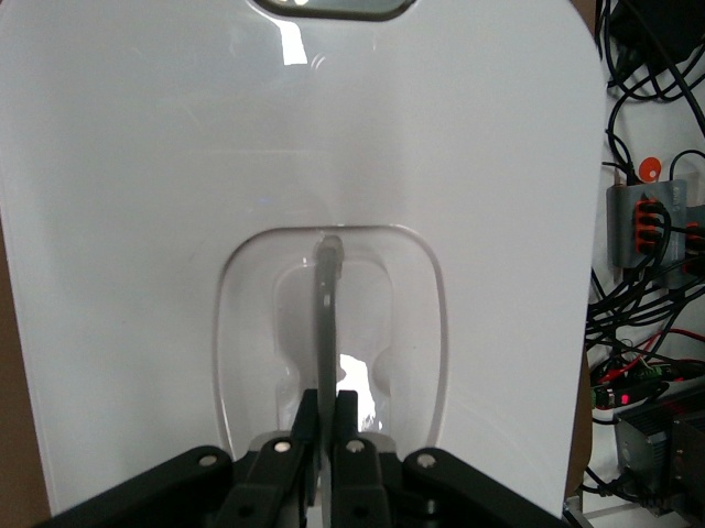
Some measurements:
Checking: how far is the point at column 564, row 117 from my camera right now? 161 mm.
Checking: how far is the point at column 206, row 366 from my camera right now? 160 mm.
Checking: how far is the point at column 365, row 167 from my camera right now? 156 mm.
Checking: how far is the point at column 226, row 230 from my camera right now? 152 mm.
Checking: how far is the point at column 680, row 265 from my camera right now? 466 mm.
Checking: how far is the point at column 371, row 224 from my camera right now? 157 mm.
